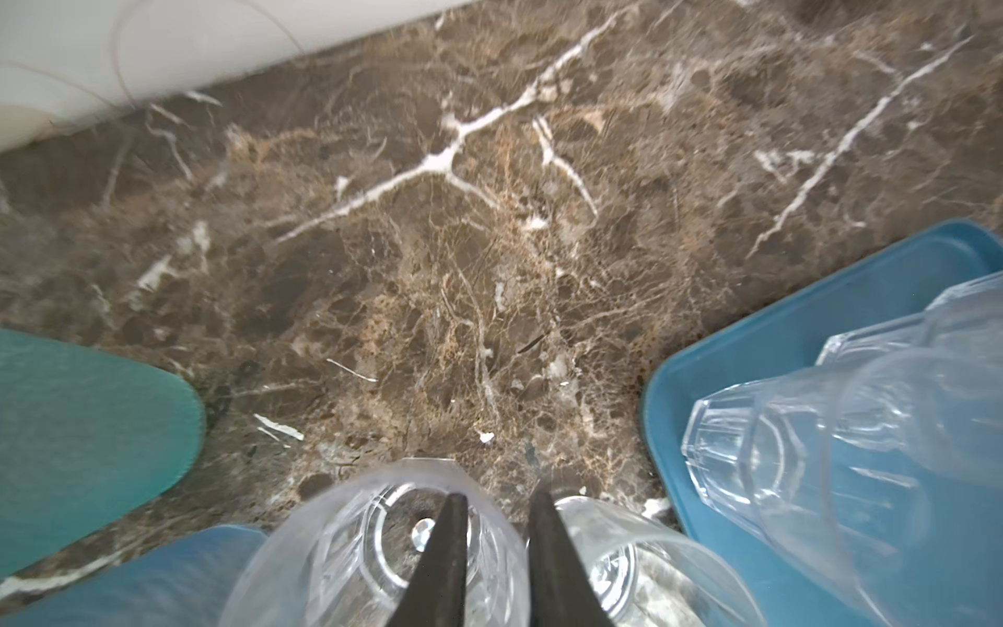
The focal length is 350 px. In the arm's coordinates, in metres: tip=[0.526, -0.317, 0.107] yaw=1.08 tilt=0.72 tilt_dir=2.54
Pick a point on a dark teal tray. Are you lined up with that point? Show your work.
Dark teal tray: pixel (886, 288)
Where the gripper would land, going straight down: (479, 460)
Offset right in the picture: about 0.250 m
Offset up in the picture: about 0.092 m
Picture right, in the arm's axes = (cos(yaw), sin(yaw)) = (cos(1.08), sin(1.08)) = (0.471, 0.882)
Picture up, in the arm's axes = (-sin(yaw), cos(yaw)) = (-0.882, 0.471)
Move = offset right * picture right + offset up * picture up = 0.250 * (0.471, 0.882) + 0.092 * (-0.882, 0.471) = (0.037, 0.264) m
Goal = tip + move = (0.526, -0.317) + (0.037, 0.264) = (0.563, -0.053) m
Length of the move = sqrt(0.037^2 + 0.264^2) = 0.267 m
Lined up (within 0.02 m)? 0.267 >= 0.02, so no
